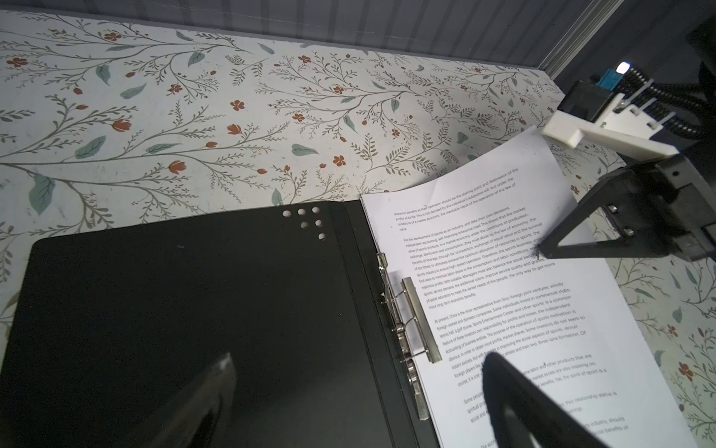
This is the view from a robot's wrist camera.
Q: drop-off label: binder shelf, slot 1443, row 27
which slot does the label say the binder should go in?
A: the label says slot 1443.
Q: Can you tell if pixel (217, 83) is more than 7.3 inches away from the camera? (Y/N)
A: Y.
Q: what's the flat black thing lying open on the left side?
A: the cover of a binder
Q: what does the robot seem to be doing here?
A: handling pages in a binder
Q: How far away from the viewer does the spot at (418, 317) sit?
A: Roughly 8.6 inches.
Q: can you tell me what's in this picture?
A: an open black binder holding printed pages lies on a floral-patterned surface, with a robot gripper reaching over the paper from the right.
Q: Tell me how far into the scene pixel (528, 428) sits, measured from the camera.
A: It's about 2.8 inches away.
